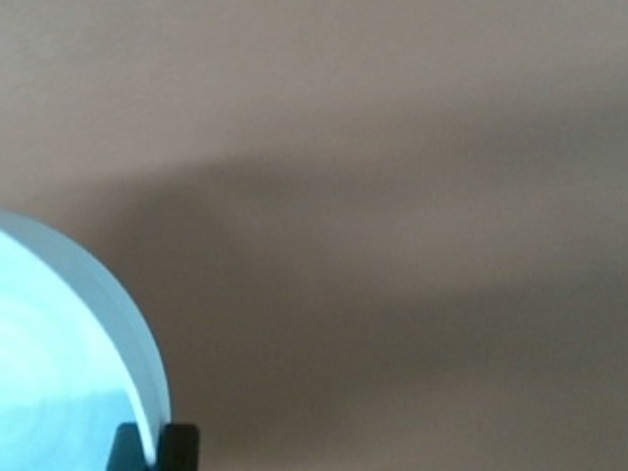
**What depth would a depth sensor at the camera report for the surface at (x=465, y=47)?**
Estimated at 11 in.

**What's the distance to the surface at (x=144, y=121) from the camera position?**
I'd estimate 11 in.

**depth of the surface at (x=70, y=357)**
The surface at (x=70, y=357) sits about 7 in away.

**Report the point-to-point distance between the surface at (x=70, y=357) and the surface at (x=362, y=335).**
Estimated: 5 in.

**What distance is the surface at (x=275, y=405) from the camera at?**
Approximately 12 in.

